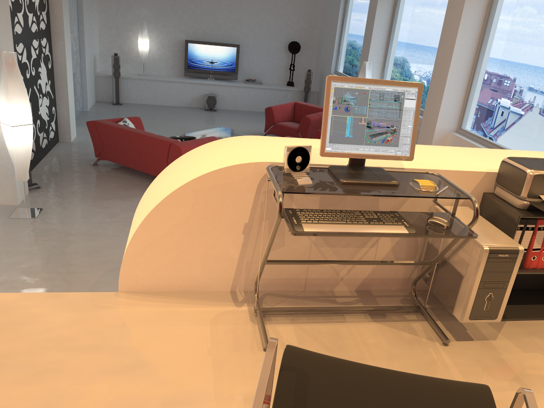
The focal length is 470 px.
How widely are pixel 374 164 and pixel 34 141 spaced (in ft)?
19.4

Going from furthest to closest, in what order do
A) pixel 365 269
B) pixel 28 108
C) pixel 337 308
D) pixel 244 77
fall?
pixel 244 77 > pixel 28 108 > pixel 365 269 > pixel 337 308

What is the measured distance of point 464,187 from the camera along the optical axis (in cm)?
253

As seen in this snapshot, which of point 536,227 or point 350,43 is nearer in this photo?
point 536,227

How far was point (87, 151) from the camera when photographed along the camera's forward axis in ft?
25.4

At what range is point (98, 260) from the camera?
4.62m

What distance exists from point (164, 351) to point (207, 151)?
42.4 inches

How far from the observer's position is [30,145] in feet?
16.8

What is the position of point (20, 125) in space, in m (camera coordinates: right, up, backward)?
(-2.64, 0.83, -4.95)

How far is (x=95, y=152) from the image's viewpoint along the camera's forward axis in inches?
276

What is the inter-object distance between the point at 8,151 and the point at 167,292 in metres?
3.67

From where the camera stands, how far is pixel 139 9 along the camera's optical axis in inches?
448

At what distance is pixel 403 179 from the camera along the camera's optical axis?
2.27 metres

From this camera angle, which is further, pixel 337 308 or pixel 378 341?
pixel 337 308

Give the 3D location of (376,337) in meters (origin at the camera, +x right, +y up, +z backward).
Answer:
(0.51, -0.65, -2.30)

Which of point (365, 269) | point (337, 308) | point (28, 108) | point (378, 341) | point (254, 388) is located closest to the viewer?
point (254, 388)

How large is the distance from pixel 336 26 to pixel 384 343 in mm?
9950

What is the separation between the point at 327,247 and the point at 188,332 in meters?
0.85

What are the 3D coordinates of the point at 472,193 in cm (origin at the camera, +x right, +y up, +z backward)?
(108, 6, -255)

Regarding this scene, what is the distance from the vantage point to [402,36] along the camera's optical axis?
7835 mm

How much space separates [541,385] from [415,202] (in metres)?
1.01

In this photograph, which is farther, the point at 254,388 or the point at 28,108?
the point at 28,108

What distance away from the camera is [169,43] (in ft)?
38.7
